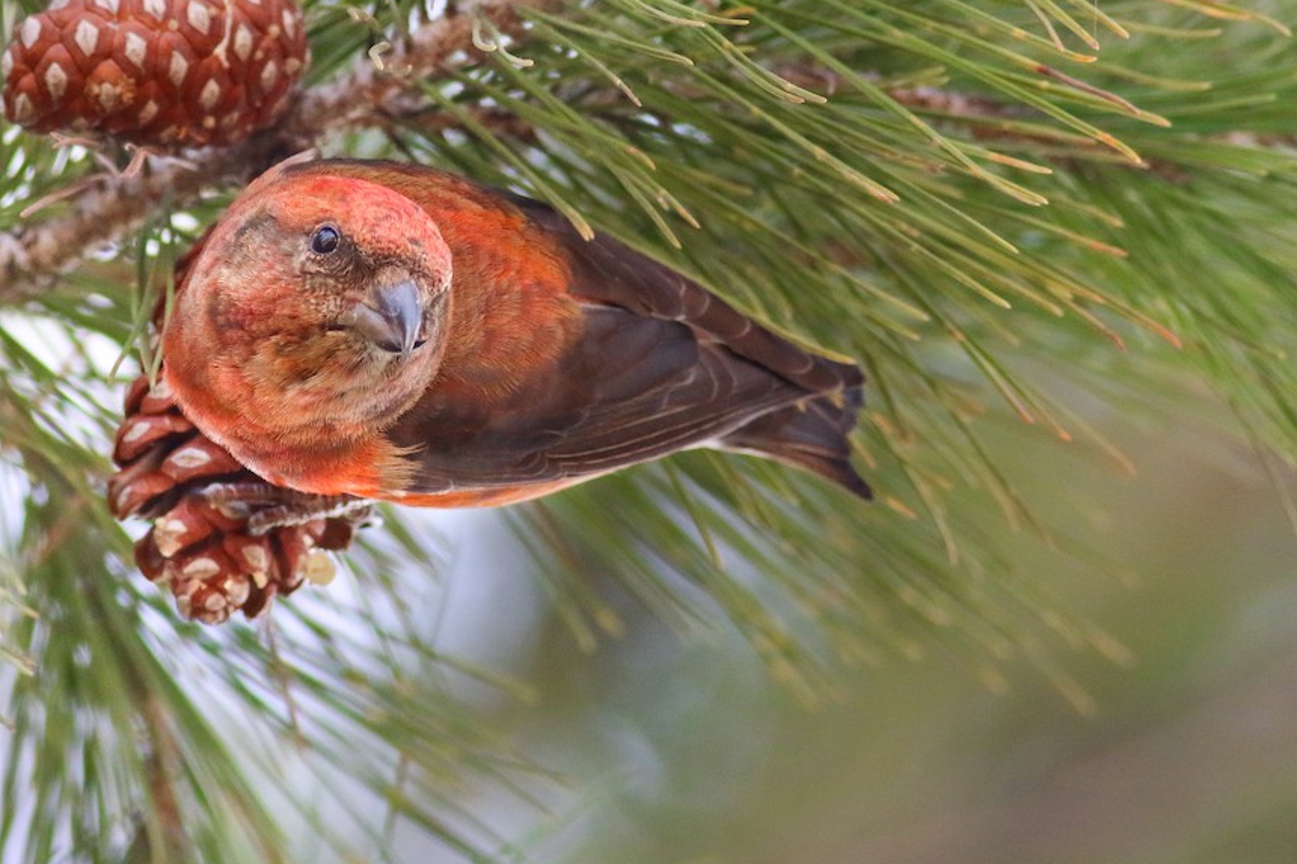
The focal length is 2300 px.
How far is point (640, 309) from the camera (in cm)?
40.4
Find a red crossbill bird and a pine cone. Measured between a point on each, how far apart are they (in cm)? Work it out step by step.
Red crossbill bird: at (472, 346), depth ≈ 39.0 cm
Pine cone: at (160, 55), depth ≈ 32.2 cm
Difference across the image ≈ 6.1 cm
Depth difference = 39.0 - 32.2 = 6.8 cm
Total distance = √(difference across the image² + depth difference²) = √(6.1² + 6.8²) = 9.1 cm
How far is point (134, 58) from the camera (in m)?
0.32
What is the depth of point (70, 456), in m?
0.37
